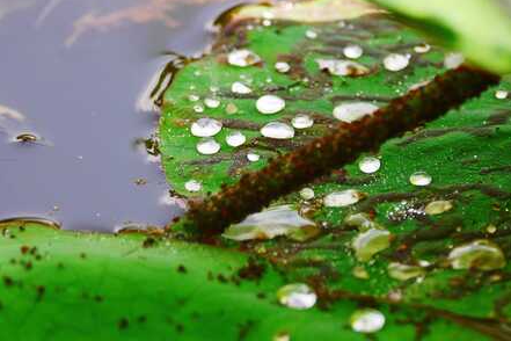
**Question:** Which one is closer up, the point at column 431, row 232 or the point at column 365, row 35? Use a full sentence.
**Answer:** Of the point at column 431, row 232 and the point at column 365, row 35, the shallower in depth is the point at column 431, row 232.

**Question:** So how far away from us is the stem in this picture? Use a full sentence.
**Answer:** The distance between the lens and the stem is 270 millimeters.

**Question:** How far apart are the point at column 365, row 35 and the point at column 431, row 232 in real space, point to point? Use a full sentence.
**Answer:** From the point at column 365, row 35 to the point at column 431, row 232 it is 78 millimeters.

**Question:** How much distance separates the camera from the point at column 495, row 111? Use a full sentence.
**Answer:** The camera depth at the point at column 495, row 111 is 274 millimeters.

